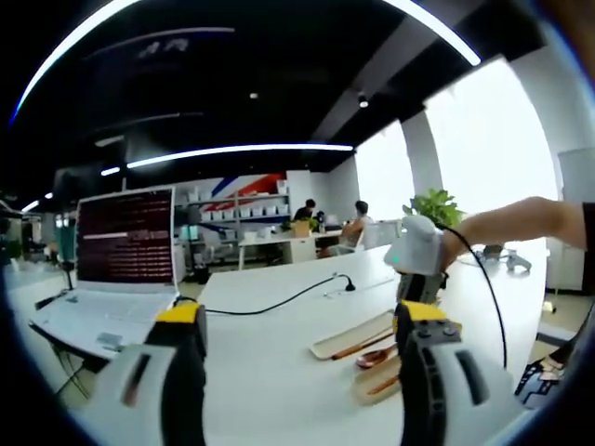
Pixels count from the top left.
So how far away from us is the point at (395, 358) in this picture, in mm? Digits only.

228

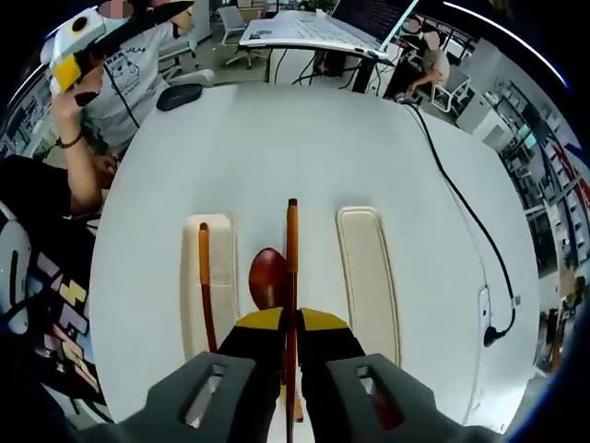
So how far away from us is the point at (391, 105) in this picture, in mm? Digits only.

350

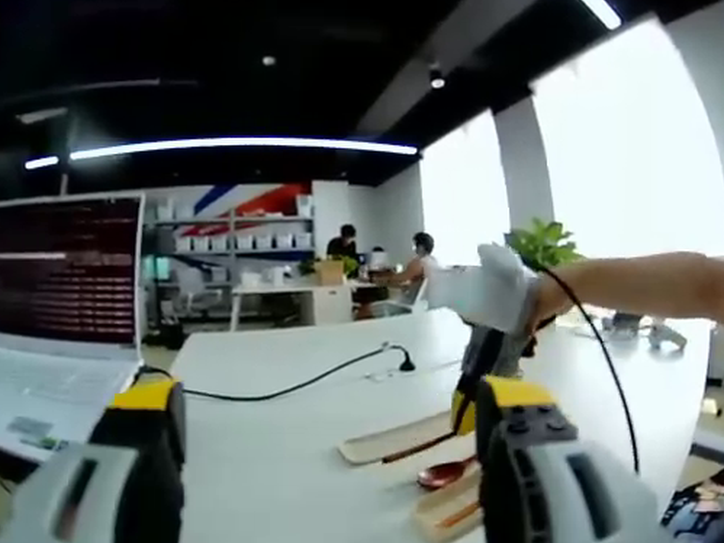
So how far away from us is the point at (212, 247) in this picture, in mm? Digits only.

4543

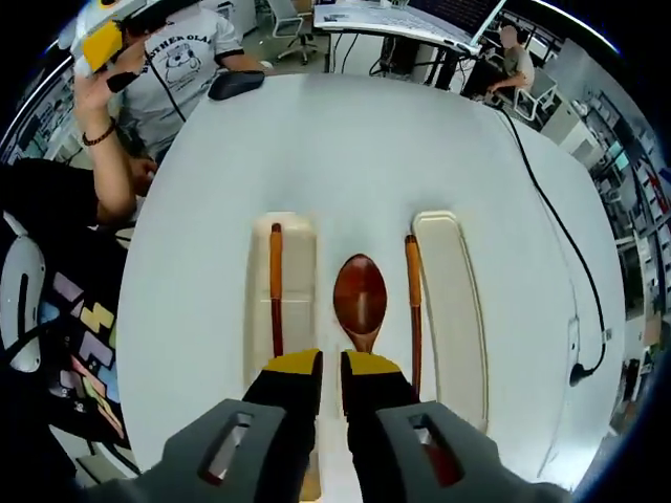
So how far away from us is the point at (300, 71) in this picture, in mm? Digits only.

1559

